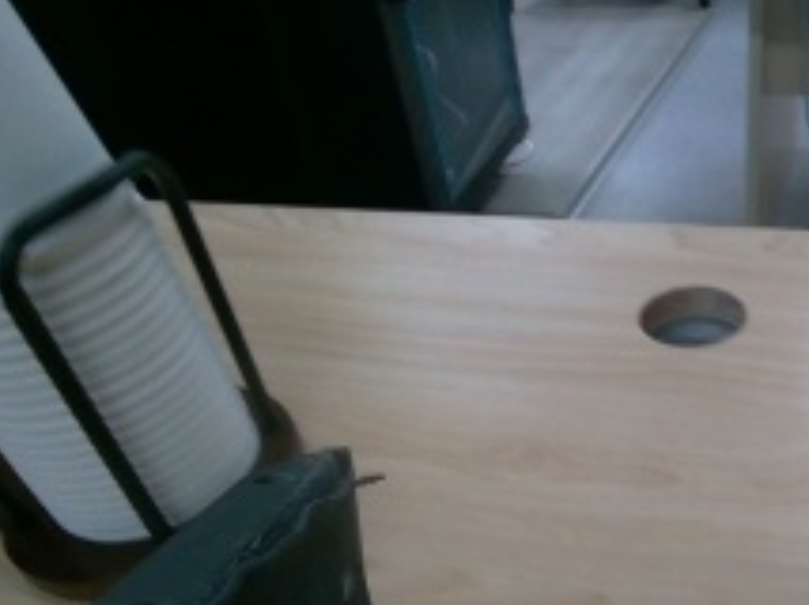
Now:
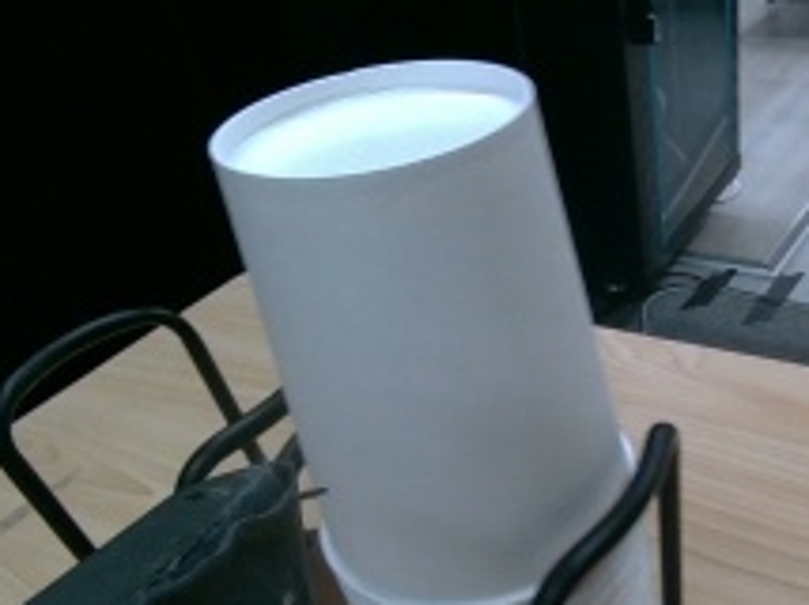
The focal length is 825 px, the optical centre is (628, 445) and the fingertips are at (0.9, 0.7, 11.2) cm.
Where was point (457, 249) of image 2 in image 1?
out of view
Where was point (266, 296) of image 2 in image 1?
out of view
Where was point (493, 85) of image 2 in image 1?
out of view
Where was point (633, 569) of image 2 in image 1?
[136, 265]
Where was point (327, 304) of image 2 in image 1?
out of view
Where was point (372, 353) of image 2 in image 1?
out of view
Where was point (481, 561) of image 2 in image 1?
out of view
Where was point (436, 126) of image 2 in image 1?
out of view
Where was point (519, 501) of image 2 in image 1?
out of view
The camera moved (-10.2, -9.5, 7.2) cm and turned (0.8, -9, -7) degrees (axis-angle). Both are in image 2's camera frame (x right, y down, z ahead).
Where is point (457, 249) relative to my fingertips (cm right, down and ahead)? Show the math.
In image 1: out of view, so can't triangulate
Depth by eye ~ 13.1 cm
Right of the camera = (x - centre x) * depth / focal length = (457 - 628) * 13.1 / 825 = -2.7 cm
Down from the camera = (y - centre y) * depth / focal length = (249 - 445) * 13.1 / 825 = -3.1 cm
From the fingertips = (right, down, depth) - fingertips = (-2.7, -3.1, 13.1) - (0.9, 0.7, 11.2) = (-3.6, -3.8, 1.9) cm
Would the fingertips close on that exact spot? no
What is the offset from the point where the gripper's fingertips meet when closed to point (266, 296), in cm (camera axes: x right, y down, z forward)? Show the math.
In image 1: out of view, so can't triangulate
Depth by eye ~ 14.2 cm
Right of the camera = (x - centre x) * depth / focal length = (266 - 628) * 14.2 / 825 = -6.2 cm
Down from the camera = (y - centre y) * depth / focal length = (296 - 445) * 14.2 / 825 = -2.6 cm
From the fingertips = (right, down, depth) - fingertips = (-6.2, -2.6, 14.2) - (0.9, 0.7, 11.2) = (-7.1, -3.3, 3.0) cm
Would the fingertips close on that exact spot? no
